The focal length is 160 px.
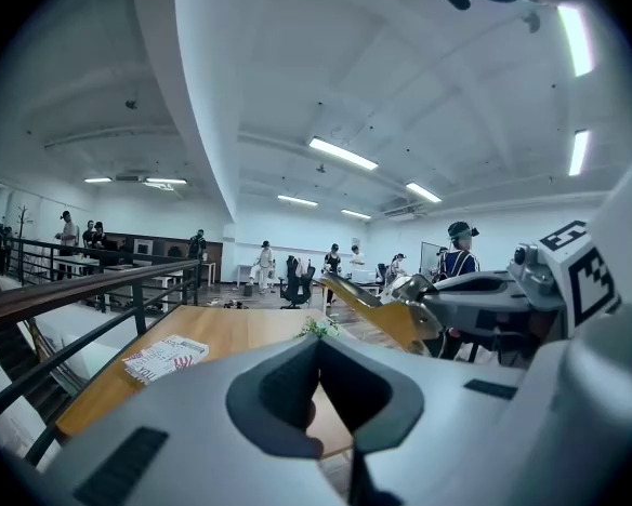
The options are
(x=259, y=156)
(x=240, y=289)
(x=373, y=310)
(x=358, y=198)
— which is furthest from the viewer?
(x=358, y=198)

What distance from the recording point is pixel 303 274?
2752 mm

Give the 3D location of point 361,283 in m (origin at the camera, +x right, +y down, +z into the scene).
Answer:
(0.834, 0.560, 2.870)

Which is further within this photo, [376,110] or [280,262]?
[280,262]

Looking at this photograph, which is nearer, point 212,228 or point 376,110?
point 376,110

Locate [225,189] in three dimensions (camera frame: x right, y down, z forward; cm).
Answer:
(-174.6, -123.3, 281.0)

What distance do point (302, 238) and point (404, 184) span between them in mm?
3820

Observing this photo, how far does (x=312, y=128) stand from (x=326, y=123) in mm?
290

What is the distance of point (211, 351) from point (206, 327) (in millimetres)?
239

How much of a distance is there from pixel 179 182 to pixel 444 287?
17.597 feet

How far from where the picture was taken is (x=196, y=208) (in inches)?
182.45

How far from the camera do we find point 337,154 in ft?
7.590

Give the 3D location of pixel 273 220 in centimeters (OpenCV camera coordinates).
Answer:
(-150.7, -117.0, 559.2)

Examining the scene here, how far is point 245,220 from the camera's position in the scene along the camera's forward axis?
5.270m

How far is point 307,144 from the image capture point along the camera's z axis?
10.218ft

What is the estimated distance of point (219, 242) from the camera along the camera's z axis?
4.987m

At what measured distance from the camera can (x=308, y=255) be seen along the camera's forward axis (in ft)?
19.603

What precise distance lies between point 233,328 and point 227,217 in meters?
4.582

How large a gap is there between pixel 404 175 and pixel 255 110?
385.0 centimetres

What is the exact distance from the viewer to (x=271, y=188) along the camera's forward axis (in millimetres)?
4942

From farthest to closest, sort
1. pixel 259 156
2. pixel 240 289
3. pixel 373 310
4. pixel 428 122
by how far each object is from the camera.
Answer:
pixel 240 289 > pixel 259 156 > pixel 428 122 > pixel 373 310

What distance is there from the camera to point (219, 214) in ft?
16.198

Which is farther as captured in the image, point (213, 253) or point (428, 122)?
point (213, 253)
